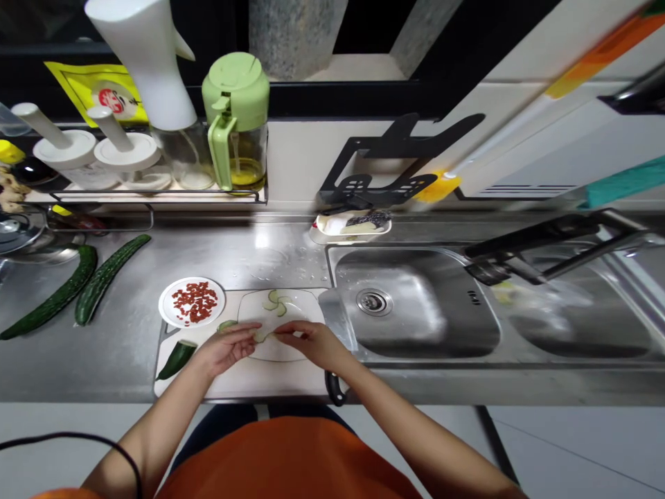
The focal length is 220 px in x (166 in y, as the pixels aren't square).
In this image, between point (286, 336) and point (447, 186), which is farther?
point (447, 186)

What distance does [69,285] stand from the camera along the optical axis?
333 mm

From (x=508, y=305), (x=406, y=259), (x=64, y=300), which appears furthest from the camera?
(x=508, y=305)

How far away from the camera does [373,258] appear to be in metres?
0.793

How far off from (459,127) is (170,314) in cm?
64.3

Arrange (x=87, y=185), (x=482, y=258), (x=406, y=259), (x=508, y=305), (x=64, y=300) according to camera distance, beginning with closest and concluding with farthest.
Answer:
(x=87, y=185) < (x=64, y=300) < (x=482, y=258) < (x=406, y=259) < (x=508, y=305)

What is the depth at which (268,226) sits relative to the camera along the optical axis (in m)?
0.598

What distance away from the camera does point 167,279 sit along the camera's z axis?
1.462 ft

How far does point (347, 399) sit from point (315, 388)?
0.186ft

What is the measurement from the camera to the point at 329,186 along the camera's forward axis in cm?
49.2

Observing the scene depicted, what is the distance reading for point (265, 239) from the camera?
1.880ft

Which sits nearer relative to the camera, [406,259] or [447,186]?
[447,186]

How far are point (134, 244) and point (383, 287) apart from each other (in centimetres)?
78.1

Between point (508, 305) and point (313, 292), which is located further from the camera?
point (508, 305)

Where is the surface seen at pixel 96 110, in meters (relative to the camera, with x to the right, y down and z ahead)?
(-0.228, -0.189, 0.150)

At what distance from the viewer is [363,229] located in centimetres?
59.5

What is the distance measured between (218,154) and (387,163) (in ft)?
1.132

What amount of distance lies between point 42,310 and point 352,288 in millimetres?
838

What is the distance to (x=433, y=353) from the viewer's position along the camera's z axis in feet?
2.384

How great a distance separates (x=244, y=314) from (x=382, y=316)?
488 mm

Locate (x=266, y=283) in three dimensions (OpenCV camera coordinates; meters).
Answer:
(-0.155, 0.113, 0.527)

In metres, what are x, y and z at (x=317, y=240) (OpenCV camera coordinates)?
(-0.040, -0.033, 0.617)

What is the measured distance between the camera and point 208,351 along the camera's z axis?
317 millimetres
